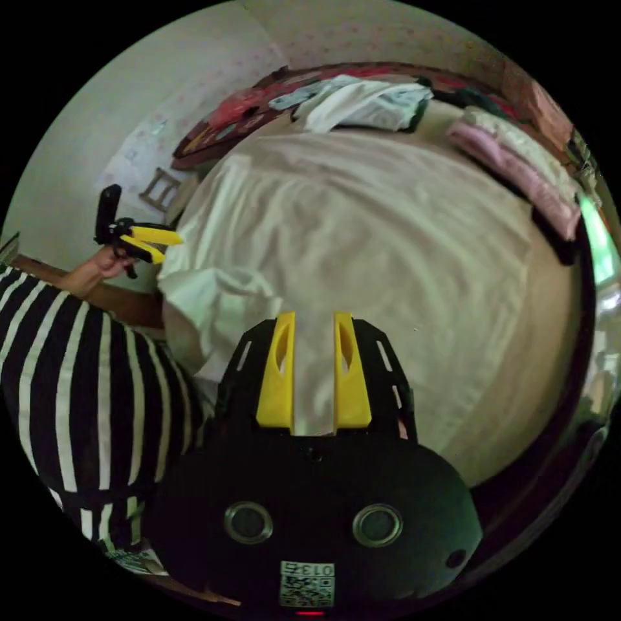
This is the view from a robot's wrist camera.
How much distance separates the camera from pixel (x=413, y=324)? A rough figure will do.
~209 millimeters

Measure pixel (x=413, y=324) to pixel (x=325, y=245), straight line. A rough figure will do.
~173 millimeters

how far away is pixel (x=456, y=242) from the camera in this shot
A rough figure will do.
~200 millimeters

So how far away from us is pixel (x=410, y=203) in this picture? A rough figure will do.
~234 millimeters

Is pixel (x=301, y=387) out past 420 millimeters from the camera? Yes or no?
No

